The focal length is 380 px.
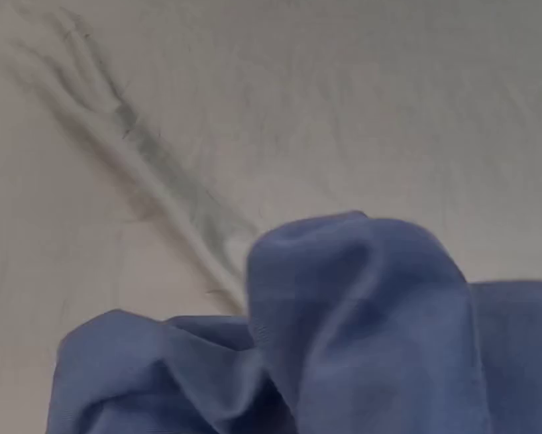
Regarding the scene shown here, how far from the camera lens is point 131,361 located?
0.132 metres

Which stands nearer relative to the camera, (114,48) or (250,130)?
(250,130)

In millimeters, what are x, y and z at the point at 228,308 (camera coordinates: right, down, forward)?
(-18, 36, 152)

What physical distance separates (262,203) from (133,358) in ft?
0.294

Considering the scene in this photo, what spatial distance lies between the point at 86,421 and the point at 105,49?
11.27 inches

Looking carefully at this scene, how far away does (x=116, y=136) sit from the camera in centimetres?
22.3

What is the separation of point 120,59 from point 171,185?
0.157 meters

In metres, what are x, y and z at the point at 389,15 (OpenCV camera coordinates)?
(0.087, -0.174, 0.285)

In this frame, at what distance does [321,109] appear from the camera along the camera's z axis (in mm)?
216

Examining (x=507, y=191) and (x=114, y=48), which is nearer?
(x=507, y=191)

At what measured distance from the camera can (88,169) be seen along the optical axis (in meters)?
0.210

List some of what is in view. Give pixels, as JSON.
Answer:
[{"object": "blue short-sleeved shirt", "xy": [385, 394]}]

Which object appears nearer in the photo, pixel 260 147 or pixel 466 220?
pixel 466 220

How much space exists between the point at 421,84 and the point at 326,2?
0.138 metres

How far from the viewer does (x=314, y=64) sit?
24.4 cm

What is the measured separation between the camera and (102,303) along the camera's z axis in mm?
161

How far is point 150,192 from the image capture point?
19.3 cm

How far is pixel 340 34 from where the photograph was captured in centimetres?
26.7
